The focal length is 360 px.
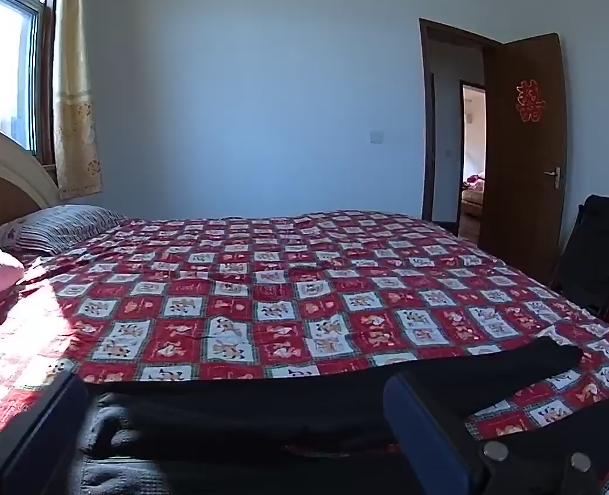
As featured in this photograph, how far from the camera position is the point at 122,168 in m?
2.300

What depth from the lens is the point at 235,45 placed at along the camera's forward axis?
2243mm

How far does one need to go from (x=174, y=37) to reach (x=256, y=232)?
5.832 feet

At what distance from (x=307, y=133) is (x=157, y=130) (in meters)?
1.079

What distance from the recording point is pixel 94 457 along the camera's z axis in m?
0.288

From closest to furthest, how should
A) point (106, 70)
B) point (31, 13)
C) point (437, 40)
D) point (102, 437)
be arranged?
point (102, 437)
point (31, 13)
point (106, 70)
point (437, 40)

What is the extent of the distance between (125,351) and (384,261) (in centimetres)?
79.8

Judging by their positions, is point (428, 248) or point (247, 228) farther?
point (247, 228)

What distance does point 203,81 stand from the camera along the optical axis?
2268 mm

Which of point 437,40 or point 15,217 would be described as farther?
point 437,40

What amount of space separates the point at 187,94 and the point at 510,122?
8.689 feet

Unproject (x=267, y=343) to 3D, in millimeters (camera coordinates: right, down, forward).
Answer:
(-62, 169, 611)

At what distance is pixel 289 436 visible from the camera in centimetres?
35.1

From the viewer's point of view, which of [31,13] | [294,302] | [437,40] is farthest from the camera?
[437,40]

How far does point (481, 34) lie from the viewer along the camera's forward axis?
98.90 inches

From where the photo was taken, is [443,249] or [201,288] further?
[443,249]

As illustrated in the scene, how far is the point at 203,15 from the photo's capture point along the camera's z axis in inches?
83.88

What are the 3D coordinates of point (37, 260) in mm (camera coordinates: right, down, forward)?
(-874, 30, 940)

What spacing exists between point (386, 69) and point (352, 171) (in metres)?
0.878

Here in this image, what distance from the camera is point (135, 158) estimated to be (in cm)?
230.4

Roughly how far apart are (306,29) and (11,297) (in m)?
2.523

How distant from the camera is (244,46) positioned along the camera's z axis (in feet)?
7.412

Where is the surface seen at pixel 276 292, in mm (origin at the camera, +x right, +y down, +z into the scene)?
(-65, 105, 828)
